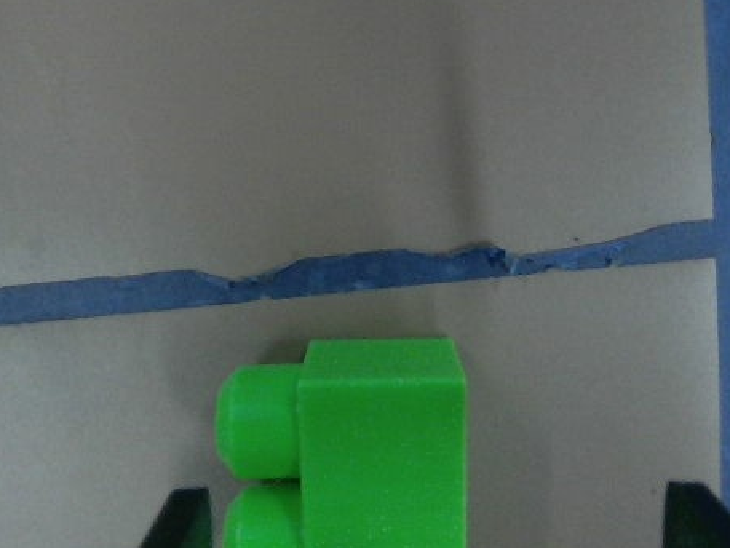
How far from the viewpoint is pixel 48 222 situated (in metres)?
0.19

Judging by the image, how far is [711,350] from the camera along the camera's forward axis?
199 millimetres

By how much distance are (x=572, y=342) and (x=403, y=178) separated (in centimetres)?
6.3

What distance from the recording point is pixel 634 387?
20.1cm

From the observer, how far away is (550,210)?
19.1cm

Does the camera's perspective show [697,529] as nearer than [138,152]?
Yes

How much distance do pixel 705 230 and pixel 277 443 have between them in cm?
12.2

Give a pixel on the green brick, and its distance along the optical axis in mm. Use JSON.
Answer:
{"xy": [371, 475], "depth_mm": 169}

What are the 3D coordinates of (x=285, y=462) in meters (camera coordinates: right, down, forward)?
(-0.018, 0.043, 0.175)

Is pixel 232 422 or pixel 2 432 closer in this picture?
pixel 232 422

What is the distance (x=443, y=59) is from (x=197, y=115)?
63 millimetres

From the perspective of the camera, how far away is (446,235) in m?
0.19

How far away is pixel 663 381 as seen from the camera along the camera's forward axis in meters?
0.20

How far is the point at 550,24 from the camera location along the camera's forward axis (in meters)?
0.18

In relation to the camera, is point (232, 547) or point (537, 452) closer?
point (232, 547)

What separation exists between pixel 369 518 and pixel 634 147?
0.11 meters

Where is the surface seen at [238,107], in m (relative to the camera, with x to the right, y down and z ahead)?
(-0.032, -0.042, 0.186)

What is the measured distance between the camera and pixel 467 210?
0.628 ft
